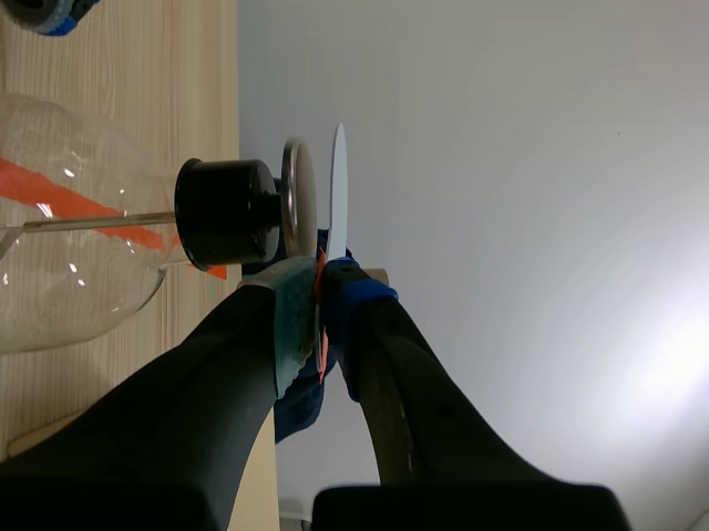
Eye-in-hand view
Is the distance from the camera to the point at (276, 321) smaller than the distance from the camera to the point at (277, 123)? Answer yes or no. Yes.
Which one is more in the foreground, the point at (142, 43) or the point at (682, 208)? The point at (142, 43).
When you look at this picture and think about how far things are from the camera, which would you say is nearer, the point at (120, 34) or the point at (672, 160)? The point at (120, 34).
Camera-to-point at (24, 284) range? 9.0 in.
how far apart the point at (142, 43) and the point at (24, 284) 9.5 in.
Distance from the point at (120, 34) to the point at (682, 208)? 48.8 in.
